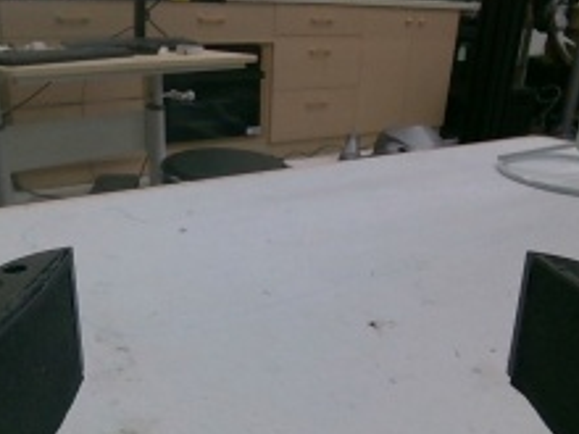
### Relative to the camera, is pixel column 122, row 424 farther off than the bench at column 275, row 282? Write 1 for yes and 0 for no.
0

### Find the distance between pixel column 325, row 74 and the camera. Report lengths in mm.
2993 mm.

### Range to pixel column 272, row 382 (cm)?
22.6 cm.

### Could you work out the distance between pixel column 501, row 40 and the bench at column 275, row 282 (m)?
2.307 m.

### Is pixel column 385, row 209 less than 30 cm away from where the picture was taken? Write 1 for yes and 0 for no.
0

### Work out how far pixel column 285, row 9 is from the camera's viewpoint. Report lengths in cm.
277.3 cm.

